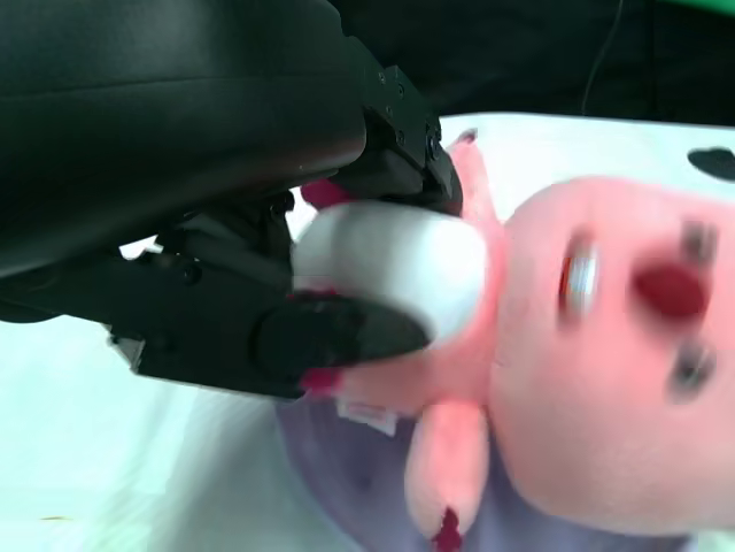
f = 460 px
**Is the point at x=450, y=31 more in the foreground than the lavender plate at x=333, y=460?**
nope

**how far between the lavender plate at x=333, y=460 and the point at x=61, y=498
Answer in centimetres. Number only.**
11.5

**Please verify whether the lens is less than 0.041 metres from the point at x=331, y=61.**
nope

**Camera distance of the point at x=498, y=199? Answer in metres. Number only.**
0.383

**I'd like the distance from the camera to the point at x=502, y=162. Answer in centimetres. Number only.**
42.7

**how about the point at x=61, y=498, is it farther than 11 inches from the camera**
nope

